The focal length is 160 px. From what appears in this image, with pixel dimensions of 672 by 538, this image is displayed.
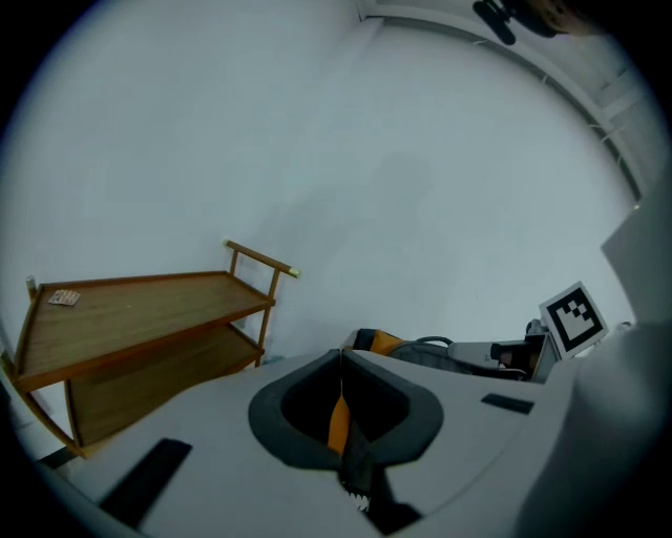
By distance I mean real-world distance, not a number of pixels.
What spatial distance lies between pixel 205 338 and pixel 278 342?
1.152 ft

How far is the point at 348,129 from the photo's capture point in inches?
22.75

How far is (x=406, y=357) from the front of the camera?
39.1 cm

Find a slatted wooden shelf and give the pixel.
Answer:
[138,327]

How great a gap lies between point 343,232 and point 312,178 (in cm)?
28.4

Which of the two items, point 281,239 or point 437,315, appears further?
point 281,239

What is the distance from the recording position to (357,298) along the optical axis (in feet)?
2.085

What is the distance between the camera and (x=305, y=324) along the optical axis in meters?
0.699

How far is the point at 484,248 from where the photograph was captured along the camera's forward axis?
0.492 m

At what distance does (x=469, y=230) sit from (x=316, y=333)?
0.772m

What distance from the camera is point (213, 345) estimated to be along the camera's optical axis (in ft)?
1.505

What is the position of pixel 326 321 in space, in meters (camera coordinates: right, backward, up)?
(-0.052, -0.674, -0.223)

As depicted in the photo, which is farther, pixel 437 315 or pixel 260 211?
pixel 260 211

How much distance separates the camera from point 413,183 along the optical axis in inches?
21.65

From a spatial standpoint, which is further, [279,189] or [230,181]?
[279,189]

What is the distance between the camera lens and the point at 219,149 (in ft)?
1.262

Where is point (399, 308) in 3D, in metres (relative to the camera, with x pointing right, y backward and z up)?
(0.243, -0.595, -0.152)

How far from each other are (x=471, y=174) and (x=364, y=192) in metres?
0.466
